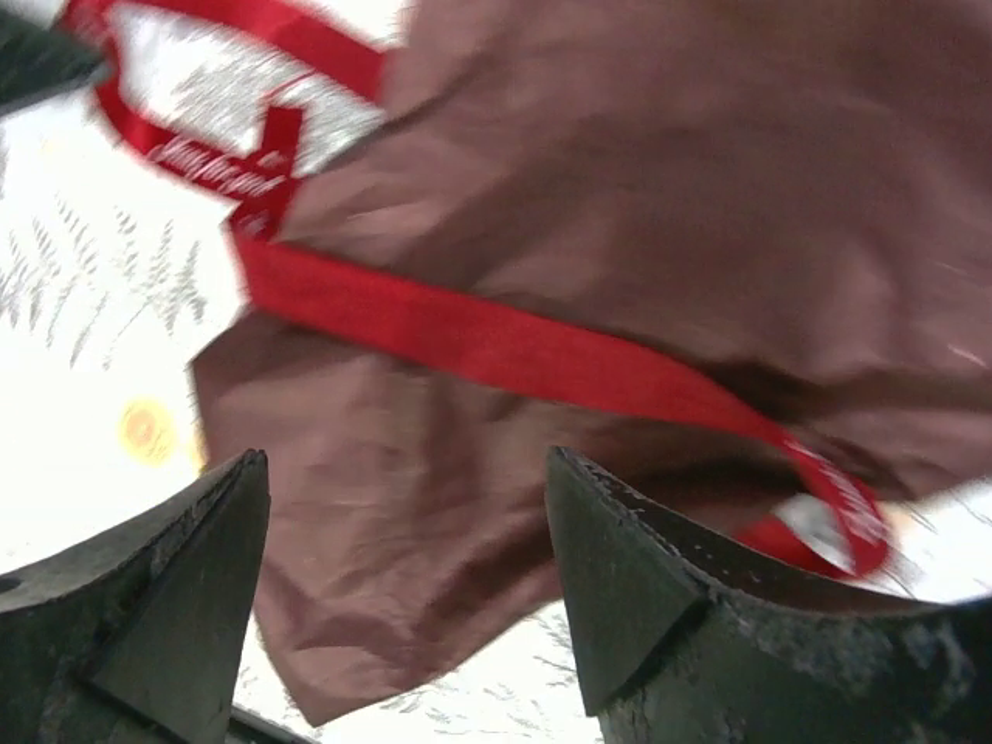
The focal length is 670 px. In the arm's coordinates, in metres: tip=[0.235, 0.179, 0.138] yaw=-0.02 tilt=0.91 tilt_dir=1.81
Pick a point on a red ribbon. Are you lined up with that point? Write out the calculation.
Red ribbon: pixel (510, 349)
Where the gripper would land if lowered vertically: (482, 433)
Offset right in the picture ≈ 0.010 m
Offset up in the picture ≈ 0.027 m
Picture right, in the arm's axes = (cos(yaw), sin(yaw)) = (cos(-0.02), sin(-0.02)) = (1.000, -0.020)
Picture up, in the arm's axes = (-sin(yaw), cos(yaw)) = (0.020, 1.000)
Move = offset right · picture right + offset up · picture up = 0.010 · (1.000, -0.020) + 0.027 · (0.020, 1.000) = (0.011, 0.027) m
Goal = tip + move = (0.235, 0.179) + (0.011, 0.027) = (0.246, 0.206) m
Length of the move = √(0.011² + 0.027²) = 0.029 m
Lined up (within 0.02 m)? 0.029 ≥ 0.02, so no
